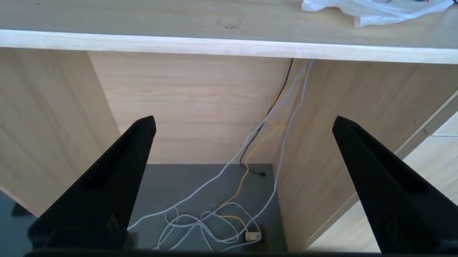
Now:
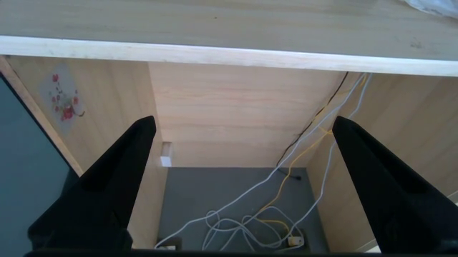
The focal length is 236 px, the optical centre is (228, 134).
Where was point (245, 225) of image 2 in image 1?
[203, 220]
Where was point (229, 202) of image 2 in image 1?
[189, 197]
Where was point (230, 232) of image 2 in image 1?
[187, 228]
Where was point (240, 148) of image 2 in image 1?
[200, 144]
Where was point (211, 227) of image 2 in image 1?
[169, 222]
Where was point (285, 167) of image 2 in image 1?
[250, 163]
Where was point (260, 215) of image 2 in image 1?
[220, 210]
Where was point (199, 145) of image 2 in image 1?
[159, 141]
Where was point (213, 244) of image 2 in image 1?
[169, 239]
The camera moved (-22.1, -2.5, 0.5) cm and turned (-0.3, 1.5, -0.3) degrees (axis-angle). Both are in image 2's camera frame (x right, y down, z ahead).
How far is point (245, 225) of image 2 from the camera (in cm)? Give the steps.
Same point in image 1: (203, 220)
Lens distortion: small
With the camera's turn undone = (203, 220) rotated by (0.3, -1.5, 0.3) degrees = (196, 219)
Disparity in x = 196 - 245 = -49 px
Pixels from centre = 196 - 228 = -32 px
Depth = (focal length * move right - pixels from centre * move ahead) / disparity = (236 * (-22.1) - (-32) * 0.5) / (-49) = (-5215.6 - (-16)) / (-49) = -5199.6 / (-49) = 106.1 cm
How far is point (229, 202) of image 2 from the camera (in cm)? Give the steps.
Same point in image 1: (189, 197)
Lens distortion: small
With the camera's turn undone = (189, 197) rotated by (0.3, -1.5, 0.3) degrees = (182, 196)
Disparity in x = 182 - 229 = -47 px
Pixels from centre = 182 - 228 = -46 px
Depth = (focal length * move right - pixels from centre * move ahead) / disparity = (236 * (-22.1) - (-46) * 0.5) / (-47) = (-5215.6 - (-23)) / (-47) = -5192.6 / (-47) = 110.5 cm
